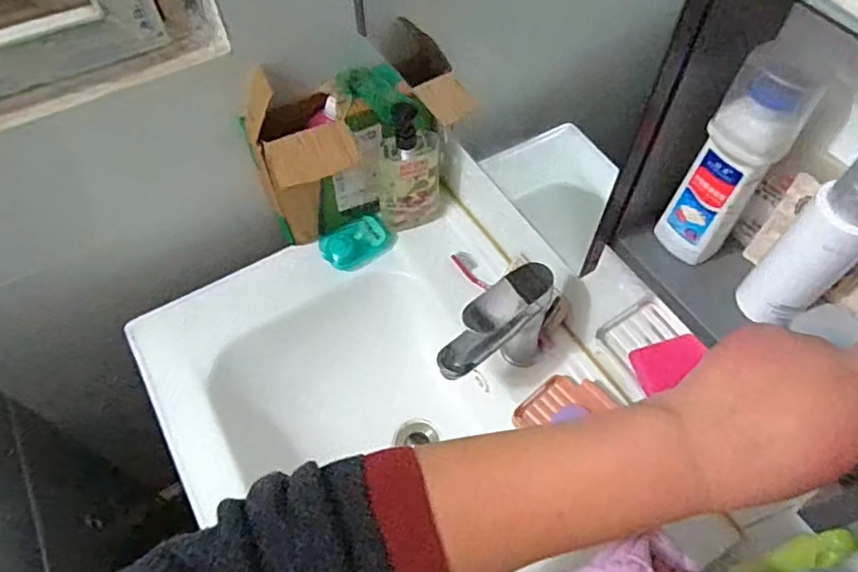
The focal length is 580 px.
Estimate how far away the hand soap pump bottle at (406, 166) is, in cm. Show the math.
Edge pixels: (406, 101), (411, 228)
Actual span: about 17.2 cm
Apparent span = sqrt((411 - 406)^2 + (228 - 101)^2) = 127 px
Depth = focal length * actual span / apparent span = 580 * 17.2 / 127 = 78.6 cm
